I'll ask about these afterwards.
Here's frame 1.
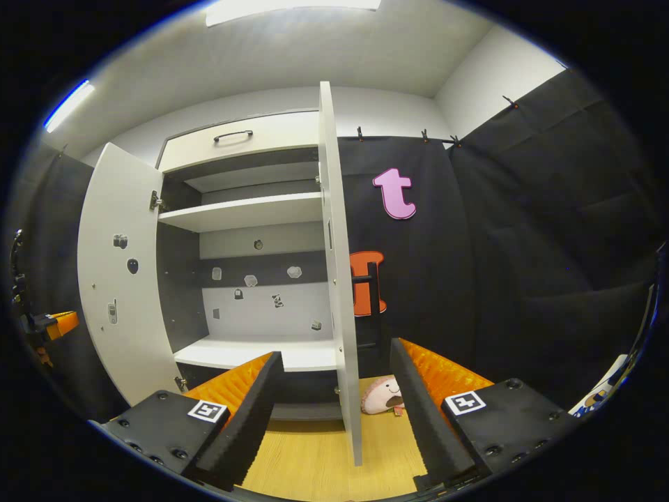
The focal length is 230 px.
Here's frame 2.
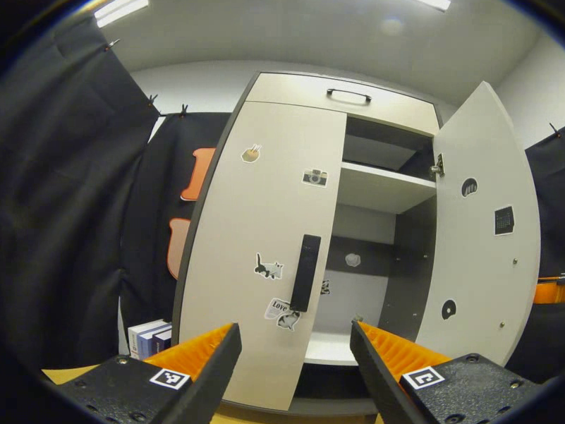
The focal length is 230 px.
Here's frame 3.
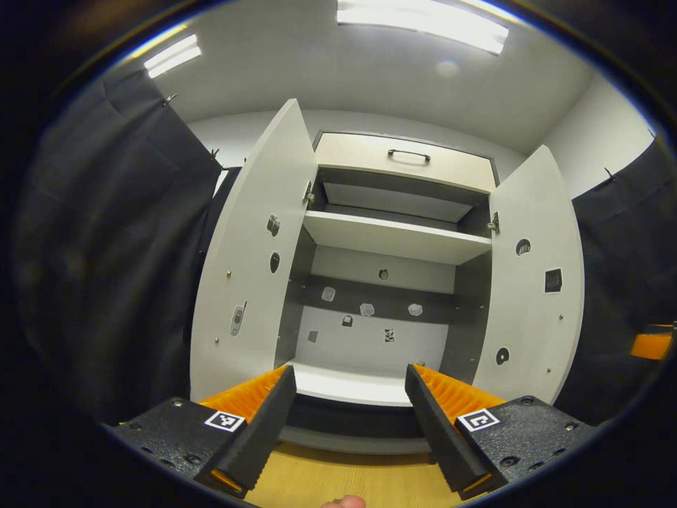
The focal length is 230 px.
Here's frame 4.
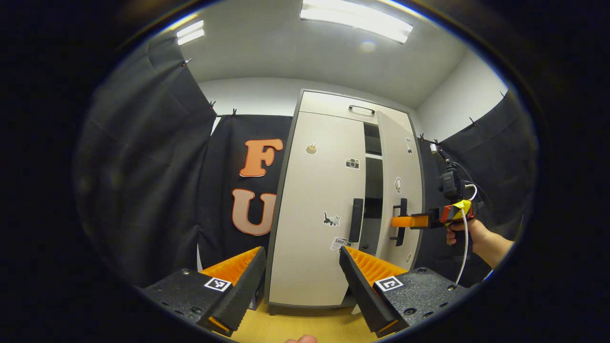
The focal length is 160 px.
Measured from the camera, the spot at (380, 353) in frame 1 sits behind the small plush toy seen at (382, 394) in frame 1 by 21.0 centimetres.
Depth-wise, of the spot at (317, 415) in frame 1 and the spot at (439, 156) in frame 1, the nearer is the spot at (317, 415) in frame 1.
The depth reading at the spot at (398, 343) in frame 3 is 28.5 centimetres.
